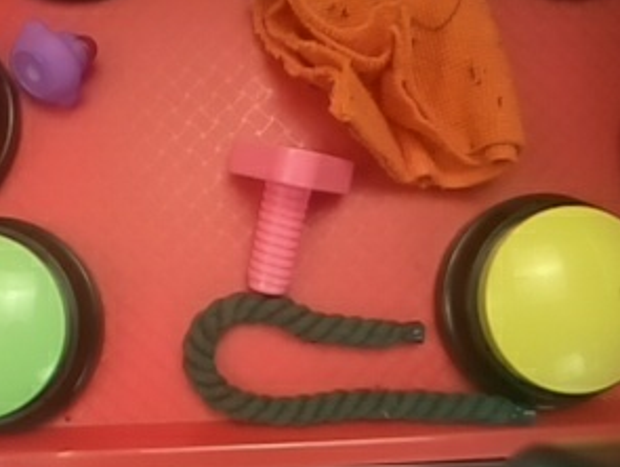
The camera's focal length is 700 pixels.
How far does point <522, 356> lie from the point of view of this shot? Answer: It's 26.8 centimeters away.
Depth of point <606, 36> minus depth of point <509, 415>? Answer: 4.4 centimeters.
depth of point <473, 205> Answer: About 30.8 centimeters from the camera.
